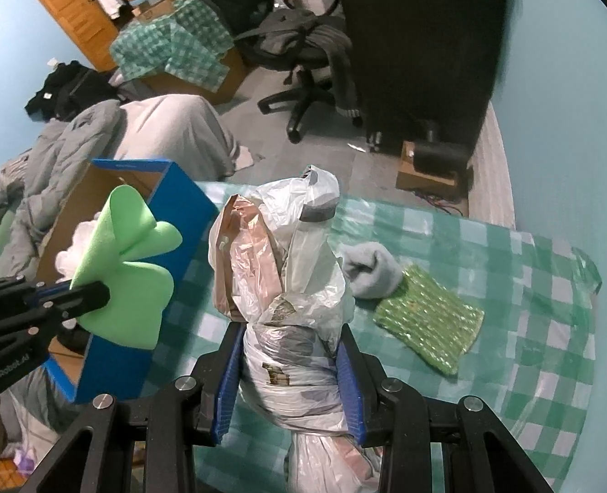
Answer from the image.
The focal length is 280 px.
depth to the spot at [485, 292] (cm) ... 26.0
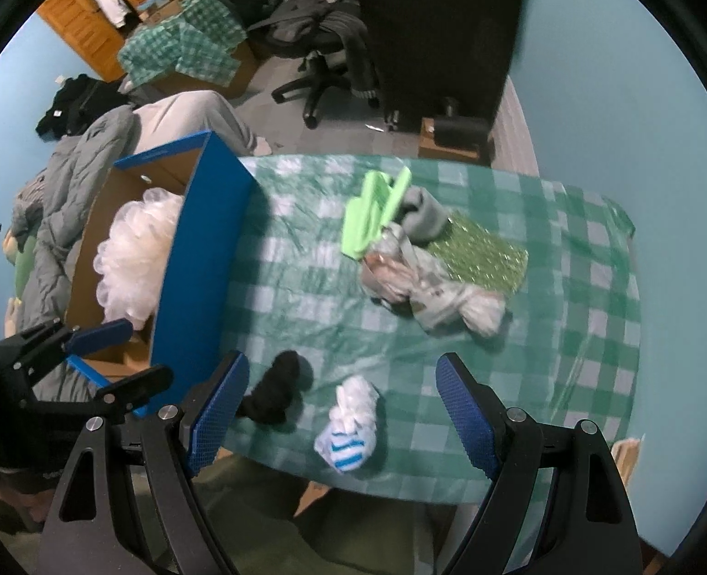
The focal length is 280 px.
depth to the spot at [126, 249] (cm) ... 22.4
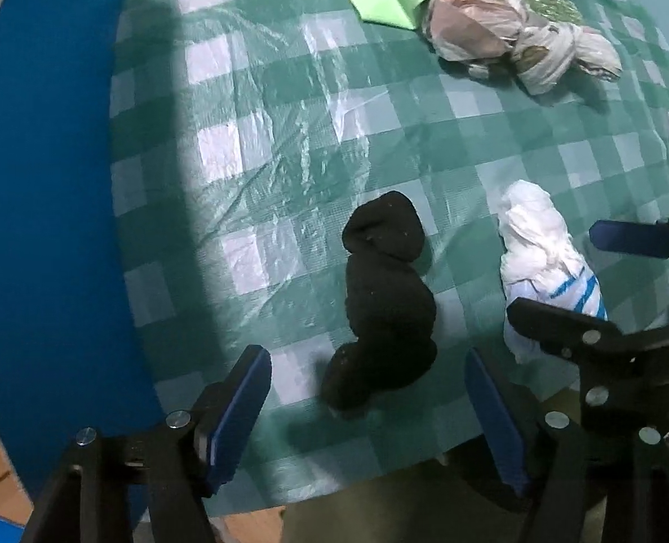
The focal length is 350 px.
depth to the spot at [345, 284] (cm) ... 17.0
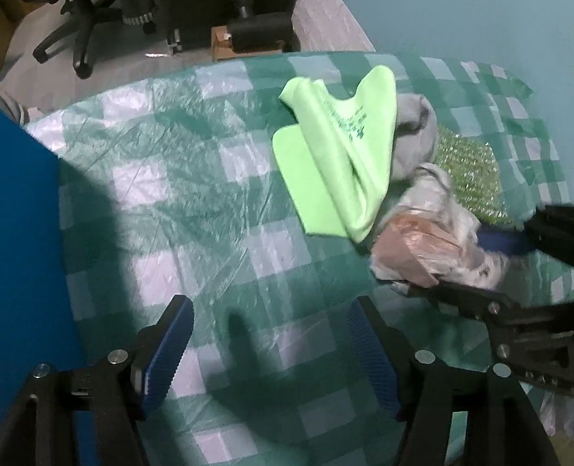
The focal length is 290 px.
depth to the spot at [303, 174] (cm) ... 17.9
